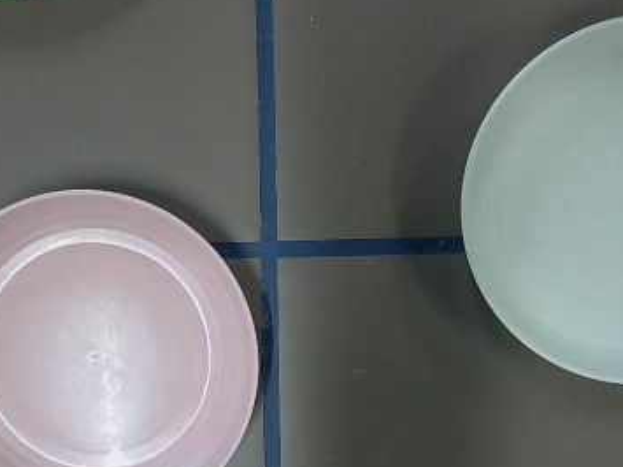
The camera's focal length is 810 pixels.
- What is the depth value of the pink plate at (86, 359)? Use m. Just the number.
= 0.483
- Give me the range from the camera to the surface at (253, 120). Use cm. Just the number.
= 48.3
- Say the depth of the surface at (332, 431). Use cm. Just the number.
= 49.1
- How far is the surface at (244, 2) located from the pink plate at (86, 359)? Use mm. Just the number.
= 230
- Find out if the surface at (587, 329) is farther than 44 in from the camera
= No.
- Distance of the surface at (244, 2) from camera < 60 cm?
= Yes.
